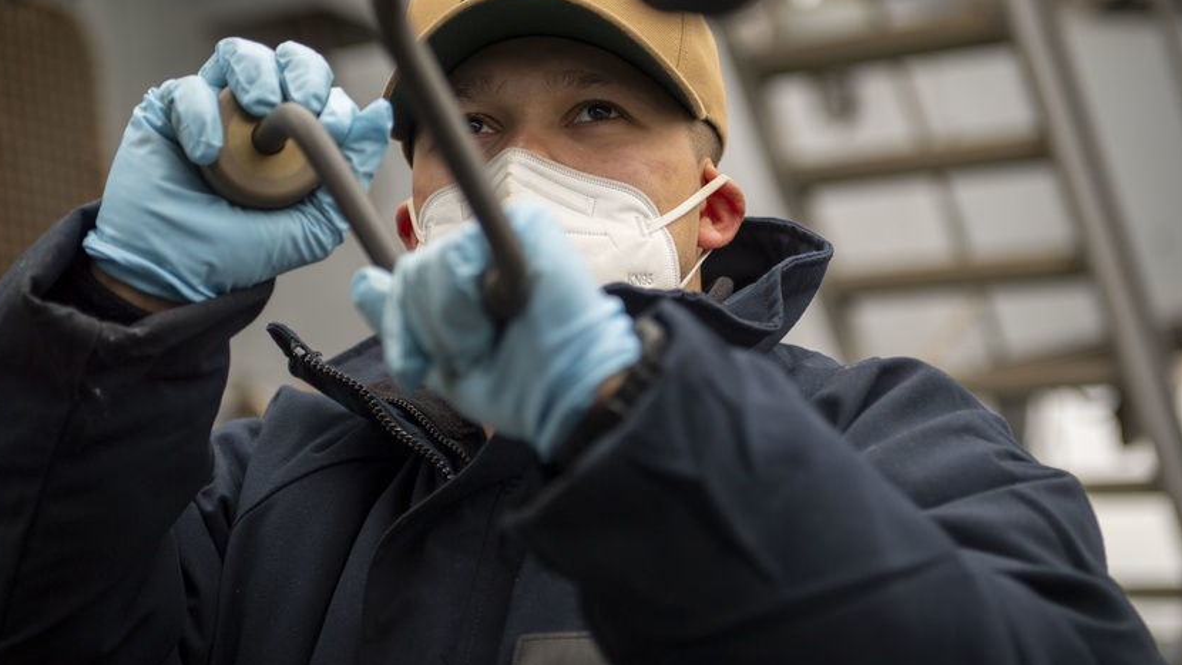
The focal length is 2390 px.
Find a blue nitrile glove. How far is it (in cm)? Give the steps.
Position in the image: (197, 220)
Edges: (108, 274), (333, 77)
Size in the image = sqrt((333 - 108)**2 + (274 - 77)**2) = 299 px
Actual size ~ 14.6 cm
Depth = focal length * actual size / size in the image = 2390 * 14.6 / 299 = 116.7 cm
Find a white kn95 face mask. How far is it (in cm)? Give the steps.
Position in the image: (581, 215)
Edges: (410, 201), (707, 252)
Size in the image = sqrt((707 - 410)**2 + (252 - 201)**2) = 301 px
Actual size ~ 16.6 cm
Depth = focal length * actual size / size in the image = 2390 * 16.6 / 301 = 131.8 cm
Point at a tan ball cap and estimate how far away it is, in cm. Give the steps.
Position in the image: (561, 12)
Edges: (413, 0), (718, 54)
Size in the image = sqrt((718 - 413)**2 + (54 - 0)**2) = 310 px
Actual size ~ 17.6 cm
Depth = focal length * actual size / size in the image = 2390 * 17.6 / 310 = 135.7 cm
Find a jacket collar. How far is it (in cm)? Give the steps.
Position in the image: (741, 316)
Edges: (335, 363), (826, 265)
Size in the image = sqrt((826 - 335)**2 + (363 - 265)**2) = 501 px
Actual size ~ 27.5 cm
Depth = focal length * actual size / size in the image = 2390 * 27.5 / 501 = 131.2 cm
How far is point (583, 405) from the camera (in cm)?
98.3
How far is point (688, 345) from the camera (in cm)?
97.7
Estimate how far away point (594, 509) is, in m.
0.96
